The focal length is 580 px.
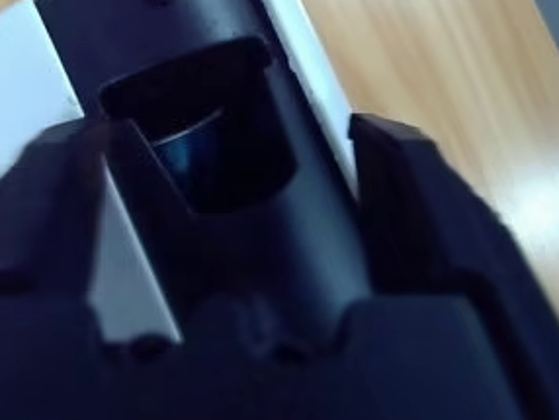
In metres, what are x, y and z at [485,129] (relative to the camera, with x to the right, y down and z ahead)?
(0.147, -0.058, 0.431)

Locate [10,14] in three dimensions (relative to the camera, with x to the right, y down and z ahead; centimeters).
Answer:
(-5.6, -4.0, 11.3)

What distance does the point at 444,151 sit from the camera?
16.35 inches

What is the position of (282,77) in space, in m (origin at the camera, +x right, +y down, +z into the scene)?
(0.001, -0.030, 0.131)

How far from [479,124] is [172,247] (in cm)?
36.2

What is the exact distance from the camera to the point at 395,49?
1.347 feet

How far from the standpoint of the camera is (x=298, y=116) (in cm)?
13.0

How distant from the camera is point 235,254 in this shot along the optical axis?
0.118 m

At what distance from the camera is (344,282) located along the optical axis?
0.125 m

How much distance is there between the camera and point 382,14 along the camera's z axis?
1.347ft

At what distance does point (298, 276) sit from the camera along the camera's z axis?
0.398ft

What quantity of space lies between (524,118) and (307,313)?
38.1 cm

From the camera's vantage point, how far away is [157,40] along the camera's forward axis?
0.117 meters

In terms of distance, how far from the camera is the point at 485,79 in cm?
43.7
